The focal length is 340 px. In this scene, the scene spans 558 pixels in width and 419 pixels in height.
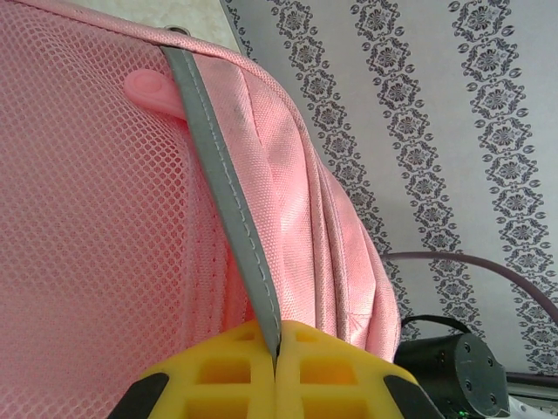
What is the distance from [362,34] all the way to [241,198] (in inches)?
23.25

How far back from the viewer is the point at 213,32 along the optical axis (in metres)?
0.54

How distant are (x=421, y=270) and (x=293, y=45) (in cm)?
52.1

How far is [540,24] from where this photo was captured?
46.2 centimetres

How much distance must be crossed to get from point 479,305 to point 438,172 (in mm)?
306

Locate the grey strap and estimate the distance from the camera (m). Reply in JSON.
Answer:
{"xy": [228, 219], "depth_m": 0.081}

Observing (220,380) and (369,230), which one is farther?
(369,230)

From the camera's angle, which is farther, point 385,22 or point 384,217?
point 384,217

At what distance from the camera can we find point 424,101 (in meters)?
0.57

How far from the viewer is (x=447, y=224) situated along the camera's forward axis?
0.65 m

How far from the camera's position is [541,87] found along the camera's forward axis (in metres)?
0.49

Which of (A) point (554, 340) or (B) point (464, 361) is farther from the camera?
(A) point (554, 340)

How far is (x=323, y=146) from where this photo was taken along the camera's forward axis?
2.289 ft

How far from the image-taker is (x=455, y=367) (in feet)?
0.82

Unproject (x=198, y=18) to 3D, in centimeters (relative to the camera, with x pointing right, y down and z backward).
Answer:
(-11.9, -29.2, -52.0)

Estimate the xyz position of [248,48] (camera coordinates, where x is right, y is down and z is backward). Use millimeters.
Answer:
(-53, -320, -678)

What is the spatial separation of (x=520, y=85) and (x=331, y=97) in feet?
0.97

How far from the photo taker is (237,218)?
0.08 meters
